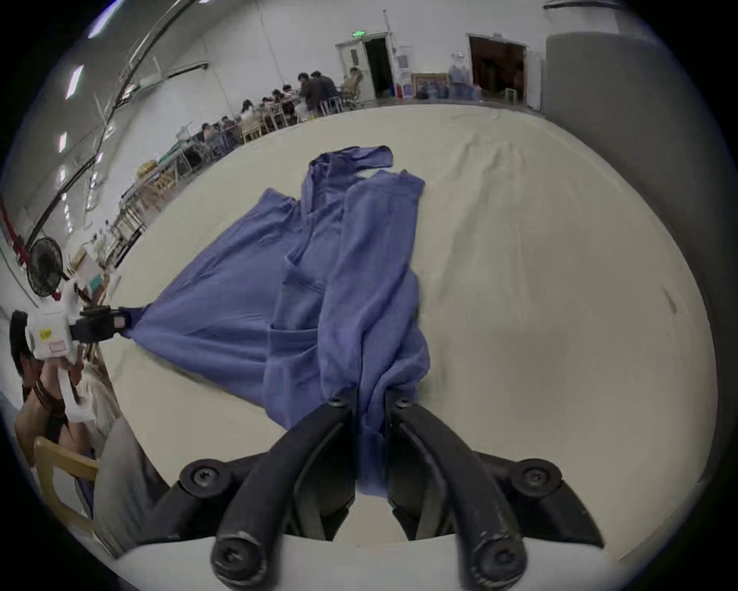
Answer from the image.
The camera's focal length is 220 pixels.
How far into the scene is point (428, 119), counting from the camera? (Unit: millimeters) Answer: Around 544 millimeters.
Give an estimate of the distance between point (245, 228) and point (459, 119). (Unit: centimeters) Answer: About 71.6 centimeters, straight-line.
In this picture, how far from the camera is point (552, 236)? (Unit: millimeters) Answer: Point (552, 236) sits about 188 millimeters away.
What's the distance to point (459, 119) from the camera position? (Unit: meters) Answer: 0.520 meters from the camera.
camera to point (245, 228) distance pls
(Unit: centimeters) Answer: Depth: 29.1 centimeters.
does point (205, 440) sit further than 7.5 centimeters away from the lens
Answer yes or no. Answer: Yes
